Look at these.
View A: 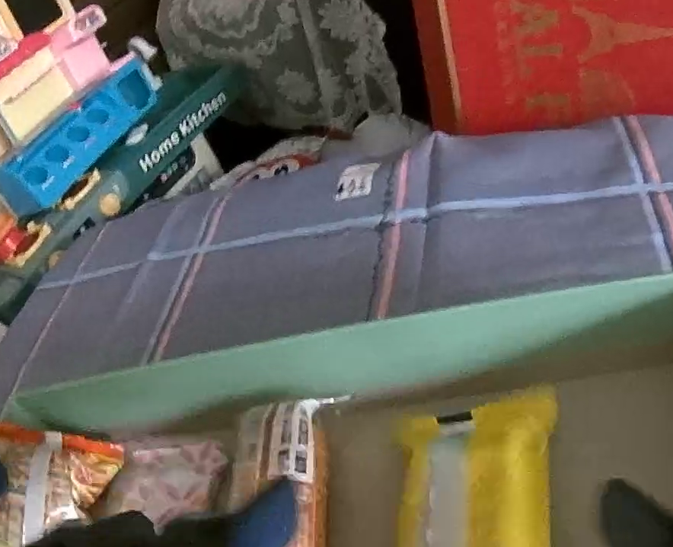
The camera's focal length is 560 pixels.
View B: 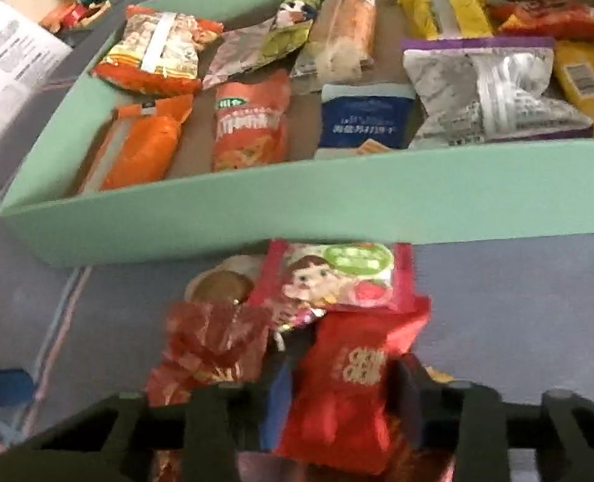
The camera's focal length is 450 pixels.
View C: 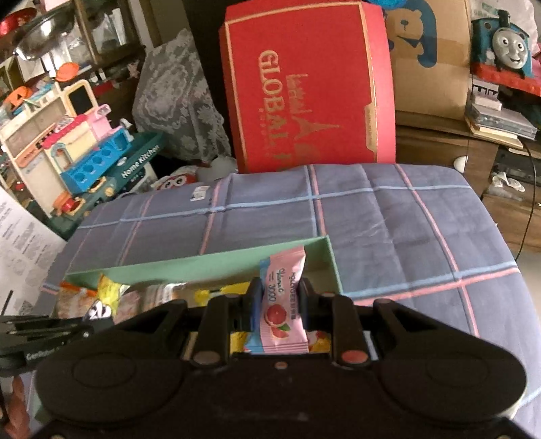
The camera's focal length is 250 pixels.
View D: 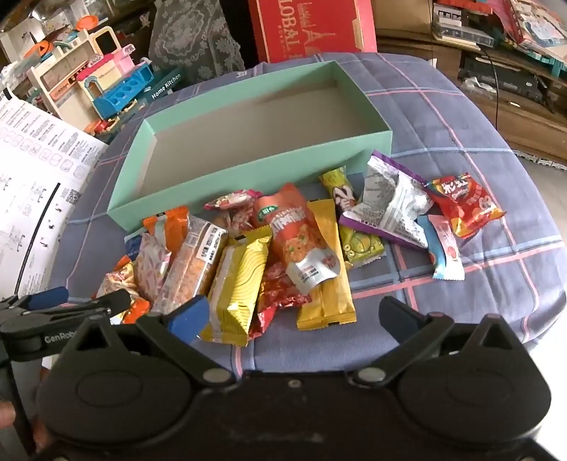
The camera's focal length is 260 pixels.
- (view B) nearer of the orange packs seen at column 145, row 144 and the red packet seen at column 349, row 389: red packet
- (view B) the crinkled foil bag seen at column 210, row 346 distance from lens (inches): 7
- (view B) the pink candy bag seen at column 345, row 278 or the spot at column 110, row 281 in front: pink candy bag seen at column 345, row 278
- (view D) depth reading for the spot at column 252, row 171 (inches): 11
